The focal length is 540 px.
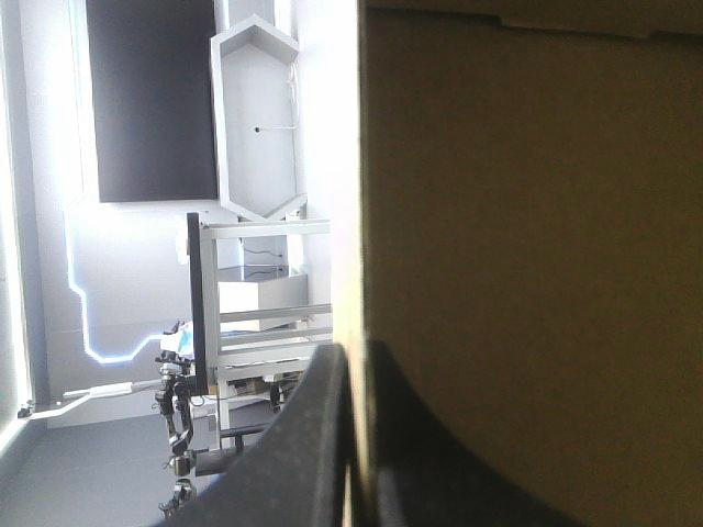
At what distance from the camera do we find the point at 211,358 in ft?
8.744

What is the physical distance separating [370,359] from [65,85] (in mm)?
6660

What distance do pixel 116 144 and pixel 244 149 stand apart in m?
1.299

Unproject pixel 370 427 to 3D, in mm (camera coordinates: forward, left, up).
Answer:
(84, -4, -30)

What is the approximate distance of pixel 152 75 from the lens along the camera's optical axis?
19.265ft

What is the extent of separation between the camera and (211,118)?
5969 millimetres

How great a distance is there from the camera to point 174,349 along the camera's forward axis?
2853mm

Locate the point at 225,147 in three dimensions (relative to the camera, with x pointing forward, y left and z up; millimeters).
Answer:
(5893, 1316, 962)

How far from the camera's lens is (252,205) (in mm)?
5991

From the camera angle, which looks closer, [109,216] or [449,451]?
[449,451]

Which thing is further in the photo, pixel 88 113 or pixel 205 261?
pixel 88 113

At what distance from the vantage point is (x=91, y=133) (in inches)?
226.81

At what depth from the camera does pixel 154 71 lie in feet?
19.302

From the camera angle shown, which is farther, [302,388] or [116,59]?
[116,59]

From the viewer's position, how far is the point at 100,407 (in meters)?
5.749

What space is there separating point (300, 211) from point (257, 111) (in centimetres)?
121.4

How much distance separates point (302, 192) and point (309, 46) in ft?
4.949
